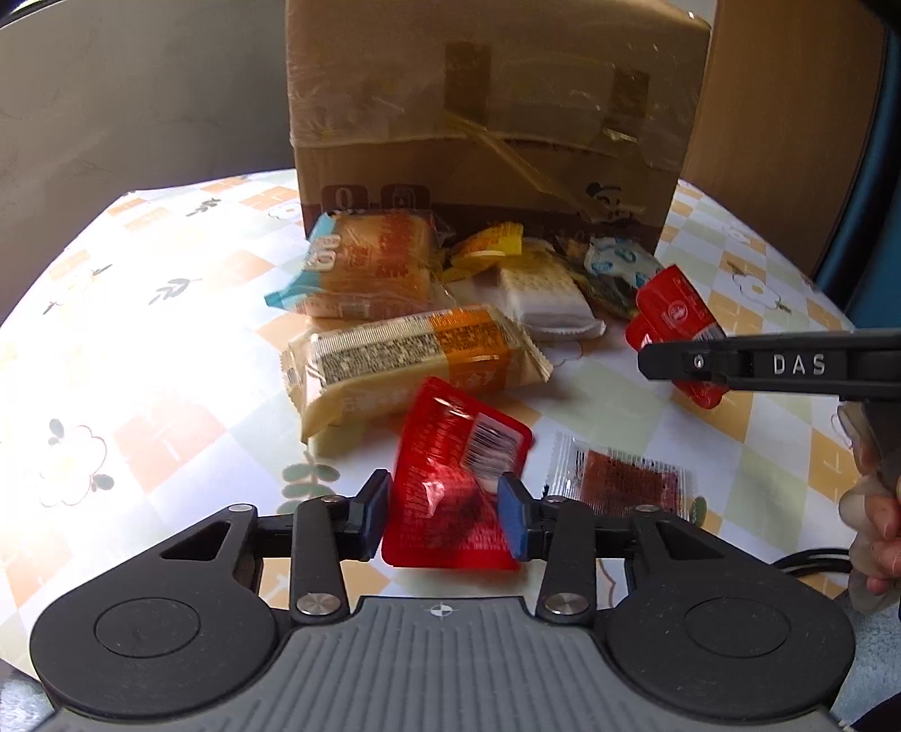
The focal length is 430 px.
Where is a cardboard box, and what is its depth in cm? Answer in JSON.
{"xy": [552, 117], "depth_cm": 21.4}
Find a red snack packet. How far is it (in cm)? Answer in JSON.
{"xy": [458, 443], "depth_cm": 14.4}
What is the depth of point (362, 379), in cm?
16.5
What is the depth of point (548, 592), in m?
0.063
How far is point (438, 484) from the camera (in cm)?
13.3
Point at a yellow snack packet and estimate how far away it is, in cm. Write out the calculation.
Position in the image: (486, 248)
Edge pixels: (451, 265), (522, 232)
Apparent span = sqrt((522 - 451)^2 + (265 - 232)^2) = 78 px
Real span ≈ 4.7 cm
Distance = focal length * real span / apparent span = 430 * 4.7 / 78 = 25.9 cm
